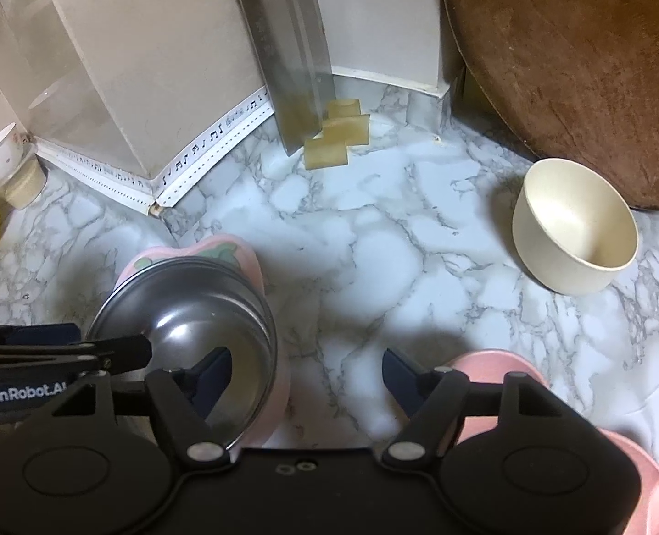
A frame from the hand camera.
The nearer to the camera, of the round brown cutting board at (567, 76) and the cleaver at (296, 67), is the round brown cutting board.
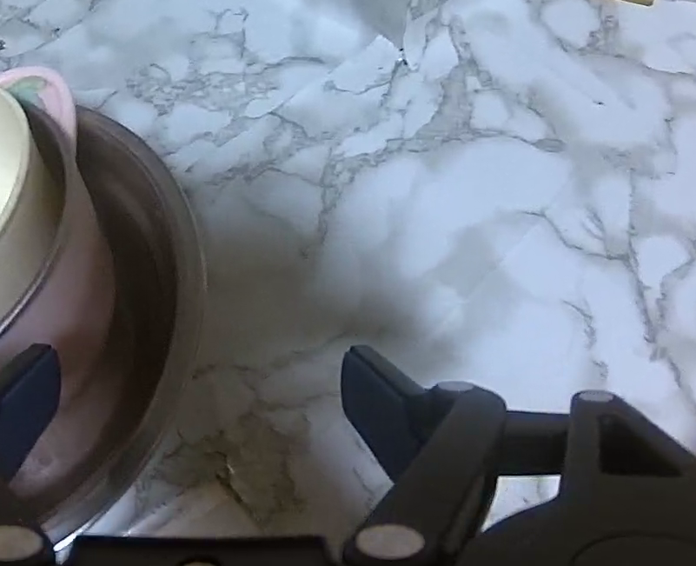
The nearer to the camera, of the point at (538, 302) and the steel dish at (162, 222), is the steel dish at (162, 222).
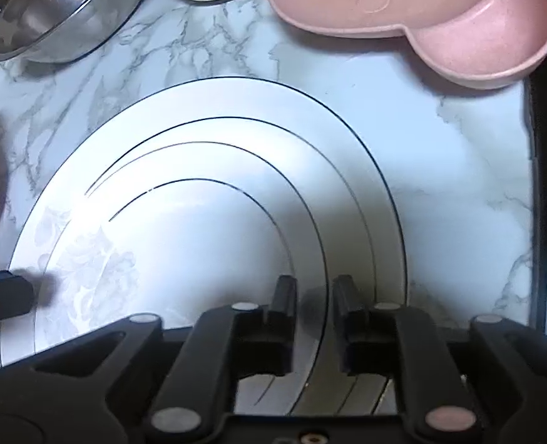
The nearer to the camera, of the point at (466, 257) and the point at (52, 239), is the point at (466, 257).
